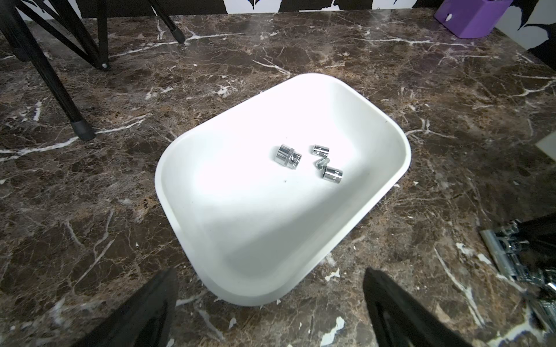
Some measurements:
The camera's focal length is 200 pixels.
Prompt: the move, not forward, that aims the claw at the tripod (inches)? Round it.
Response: left: 10 and up: 1

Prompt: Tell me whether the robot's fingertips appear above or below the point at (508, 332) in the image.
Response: above

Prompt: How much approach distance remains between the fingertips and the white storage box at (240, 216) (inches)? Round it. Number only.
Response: 4

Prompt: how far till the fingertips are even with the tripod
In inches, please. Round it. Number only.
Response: 7

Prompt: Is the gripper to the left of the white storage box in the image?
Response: nope

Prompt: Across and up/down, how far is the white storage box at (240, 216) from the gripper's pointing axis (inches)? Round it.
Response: left: 1 and down: 2

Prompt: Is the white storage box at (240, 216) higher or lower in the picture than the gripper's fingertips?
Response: higher

